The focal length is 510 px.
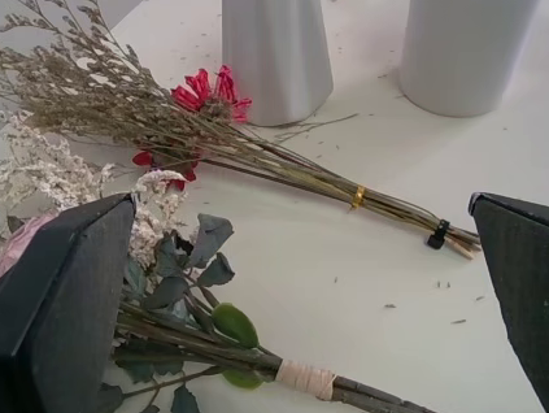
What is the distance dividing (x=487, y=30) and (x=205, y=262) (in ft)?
0.716

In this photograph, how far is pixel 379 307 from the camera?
0.265 meters

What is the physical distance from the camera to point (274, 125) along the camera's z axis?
0.353 m

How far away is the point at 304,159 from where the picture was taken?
0.330 metres

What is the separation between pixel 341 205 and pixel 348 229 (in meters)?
0.018

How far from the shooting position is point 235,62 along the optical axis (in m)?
0.322

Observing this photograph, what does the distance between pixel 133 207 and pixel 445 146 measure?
0.893ft

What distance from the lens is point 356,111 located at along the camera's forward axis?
0.360 metres

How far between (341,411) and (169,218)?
0.380 feet

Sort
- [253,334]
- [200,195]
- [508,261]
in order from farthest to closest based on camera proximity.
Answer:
1. [200,195]
2. [253,334]
3. [508,261]

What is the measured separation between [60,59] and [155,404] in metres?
0.208

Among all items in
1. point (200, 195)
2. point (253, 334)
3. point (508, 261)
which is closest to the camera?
point (508, 261)

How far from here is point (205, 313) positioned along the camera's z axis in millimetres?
233

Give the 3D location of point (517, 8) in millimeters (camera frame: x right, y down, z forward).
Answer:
(142, -116, 295)

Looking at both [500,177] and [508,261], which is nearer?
[508,261]

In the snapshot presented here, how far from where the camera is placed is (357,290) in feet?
0.893

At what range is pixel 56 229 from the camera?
77 mm

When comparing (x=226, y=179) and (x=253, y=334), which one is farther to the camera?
(x=226, y=179)

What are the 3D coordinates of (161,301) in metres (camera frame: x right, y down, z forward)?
(-0.047, 0.040, 0.215)

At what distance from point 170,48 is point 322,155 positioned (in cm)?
17.6

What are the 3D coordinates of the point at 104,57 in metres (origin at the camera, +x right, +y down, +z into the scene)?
(-0.103, -0.090, 0.300)

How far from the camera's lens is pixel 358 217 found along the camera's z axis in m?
0.302

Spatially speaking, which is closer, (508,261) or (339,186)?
(508,261)
